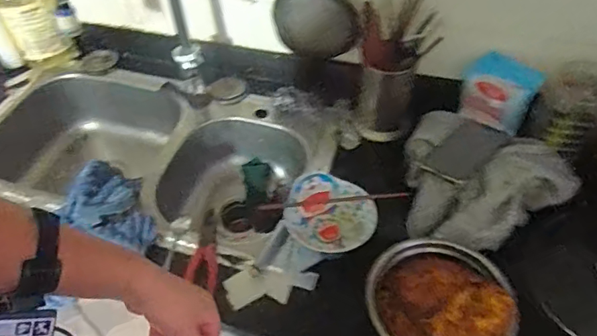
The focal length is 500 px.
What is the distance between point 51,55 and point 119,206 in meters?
0.55

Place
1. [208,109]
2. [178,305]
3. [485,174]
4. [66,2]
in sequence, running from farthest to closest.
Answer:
1. [208,109]
2. [66,2]
3. [485,174]
4. [178,305]

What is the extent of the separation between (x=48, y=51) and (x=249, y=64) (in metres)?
0.48

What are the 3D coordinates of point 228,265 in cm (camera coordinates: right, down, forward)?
(-11.4, 15.9, 80.8)

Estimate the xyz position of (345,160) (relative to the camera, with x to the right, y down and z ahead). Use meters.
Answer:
(0.089, -0.014, 0.965)

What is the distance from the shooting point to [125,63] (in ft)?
3.83

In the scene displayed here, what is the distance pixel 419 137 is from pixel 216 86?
17.94 inches

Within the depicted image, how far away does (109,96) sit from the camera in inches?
45.72

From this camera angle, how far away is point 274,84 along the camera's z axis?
1057mm

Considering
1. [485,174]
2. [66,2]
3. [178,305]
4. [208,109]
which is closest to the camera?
[178,305]

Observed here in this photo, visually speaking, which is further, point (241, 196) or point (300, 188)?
point (241, 196)

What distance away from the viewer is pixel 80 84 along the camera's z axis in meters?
1.15

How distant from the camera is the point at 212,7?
1.03 m

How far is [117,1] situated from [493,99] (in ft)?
2.66

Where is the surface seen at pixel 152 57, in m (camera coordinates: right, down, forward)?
(-0.341, -0.258, 1.155)

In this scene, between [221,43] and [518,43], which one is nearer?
[518,43]

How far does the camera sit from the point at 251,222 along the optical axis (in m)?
1.10

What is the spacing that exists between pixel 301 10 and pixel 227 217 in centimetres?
46.1

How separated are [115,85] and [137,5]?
0.19 m

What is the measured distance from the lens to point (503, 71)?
0.90m

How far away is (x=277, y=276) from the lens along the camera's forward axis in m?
0.78

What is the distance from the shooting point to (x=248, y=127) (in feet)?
3.38

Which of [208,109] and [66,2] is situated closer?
[66,2]
